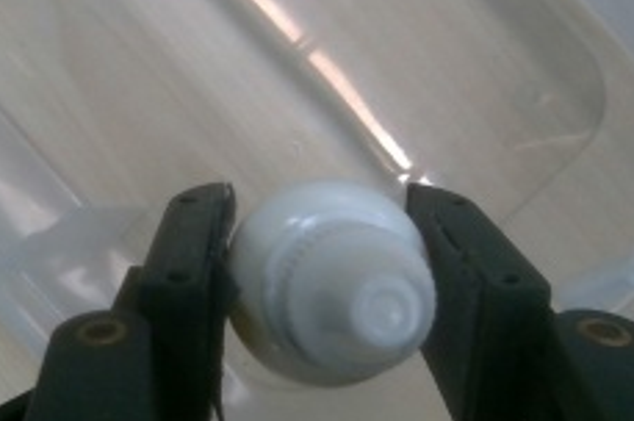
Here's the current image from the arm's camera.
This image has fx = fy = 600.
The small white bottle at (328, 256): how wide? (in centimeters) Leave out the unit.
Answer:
2.7
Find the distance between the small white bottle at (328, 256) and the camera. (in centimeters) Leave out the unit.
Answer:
7.7
